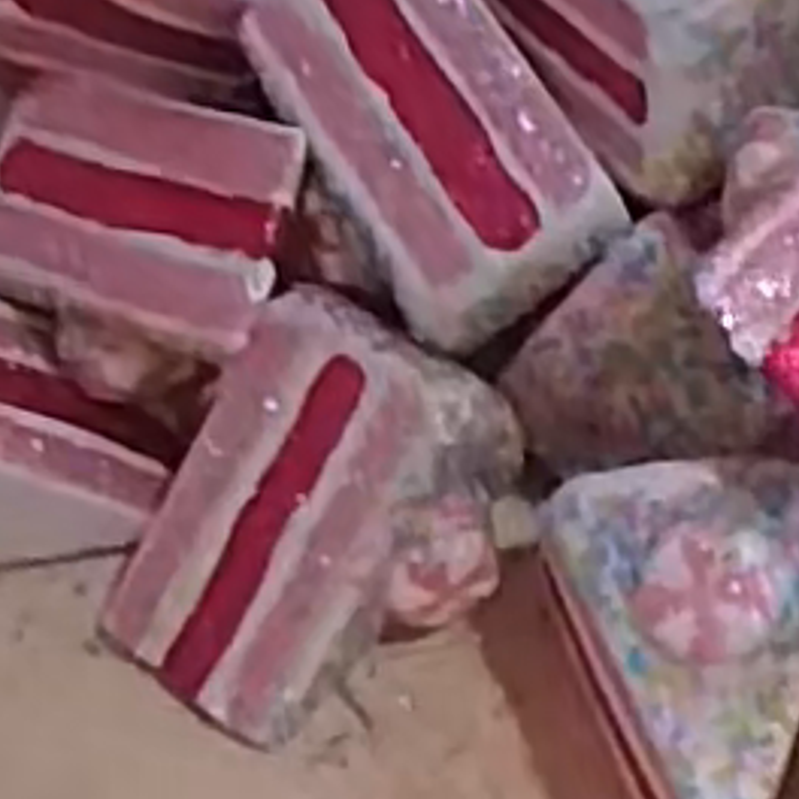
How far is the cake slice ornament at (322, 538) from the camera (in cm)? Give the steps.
Opposite edges: (417, 344), (180, 700)
Real size: about 9.1 cm
Size in the image = sqrt((417 - 180)^2 + (700 - 344)^2) = 428 px
Focal length: about 1800 px
Distance = focal length * real size / size in the image = 1800 * 9.1 / 428 = 38.3 cm
